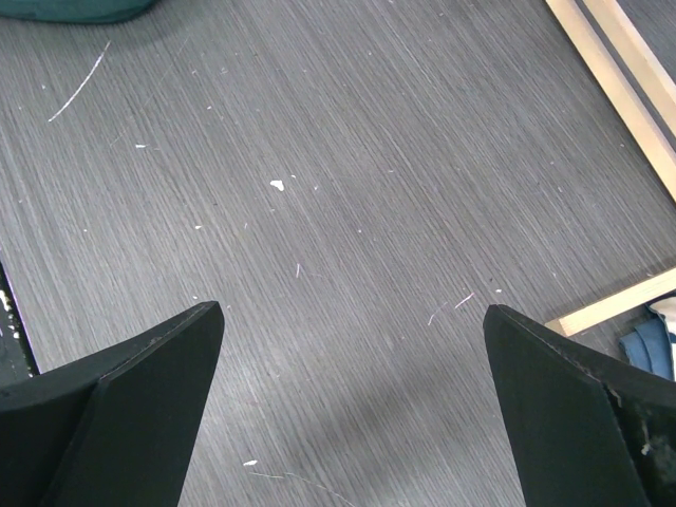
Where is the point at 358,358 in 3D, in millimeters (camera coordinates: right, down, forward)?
(14, 68, 296)

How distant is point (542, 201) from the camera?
32.4 cm

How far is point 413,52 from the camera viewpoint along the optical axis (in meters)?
0.36

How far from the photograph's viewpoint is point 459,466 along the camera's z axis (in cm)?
27.7

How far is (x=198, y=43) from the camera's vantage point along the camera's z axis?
366 millimetres

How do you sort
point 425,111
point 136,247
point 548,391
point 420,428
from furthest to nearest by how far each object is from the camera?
1. point 425,111
2. point 136,247
3. point 420,428
4. point 548,391

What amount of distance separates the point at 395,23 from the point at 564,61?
0.455 feet

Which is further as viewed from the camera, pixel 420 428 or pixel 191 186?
pixel 191 186

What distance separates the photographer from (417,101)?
34.8 cm

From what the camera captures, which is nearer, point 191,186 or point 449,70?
point 191,186

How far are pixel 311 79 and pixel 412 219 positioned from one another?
0.14 m

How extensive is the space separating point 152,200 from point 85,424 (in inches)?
10.80

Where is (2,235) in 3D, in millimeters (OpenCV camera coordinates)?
(-232, -13, 324)

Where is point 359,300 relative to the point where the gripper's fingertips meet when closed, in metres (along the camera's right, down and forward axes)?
(0.011, 0.012, 0.158)

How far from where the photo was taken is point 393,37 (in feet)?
1.20

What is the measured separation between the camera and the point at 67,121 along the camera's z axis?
1.143 ft

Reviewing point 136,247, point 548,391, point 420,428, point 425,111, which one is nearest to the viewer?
point 548,391

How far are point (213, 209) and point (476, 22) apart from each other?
0.26 m

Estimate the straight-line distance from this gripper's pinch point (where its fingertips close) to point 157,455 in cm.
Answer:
6.8

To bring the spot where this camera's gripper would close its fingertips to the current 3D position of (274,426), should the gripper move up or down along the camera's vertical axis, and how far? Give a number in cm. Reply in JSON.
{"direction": "down", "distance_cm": 8.8}

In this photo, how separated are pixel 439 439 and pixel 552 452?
0.658 feet

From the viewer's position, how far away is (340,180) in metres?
0.33

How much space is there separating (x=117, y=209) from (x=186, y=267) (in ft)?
0.22

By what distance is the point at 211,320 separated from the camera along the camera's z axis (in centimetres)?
14.3

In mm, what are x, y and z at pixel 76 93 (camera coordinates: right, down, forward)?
(-198, -122, 355)

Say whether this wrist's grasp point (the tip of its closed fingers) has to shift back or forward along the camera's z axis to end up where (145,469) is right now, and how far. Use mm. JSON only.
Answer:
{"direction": "back", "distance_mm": 49}

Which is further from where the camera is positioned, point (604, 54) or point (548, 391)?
point (604, 54)
